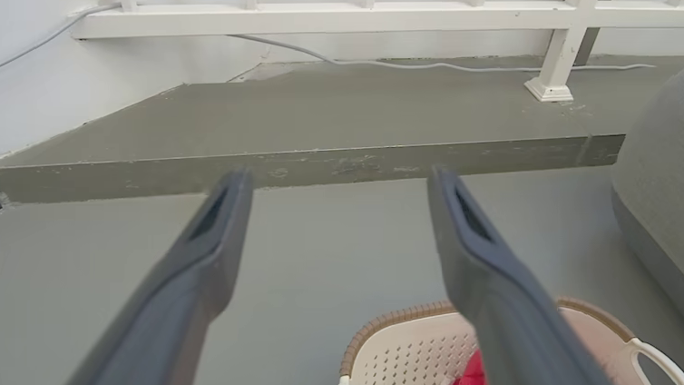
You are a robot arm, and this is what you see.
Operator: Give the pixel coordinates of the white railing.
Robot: (371, 16)
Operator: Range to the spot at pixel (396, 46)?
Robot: 962 mm
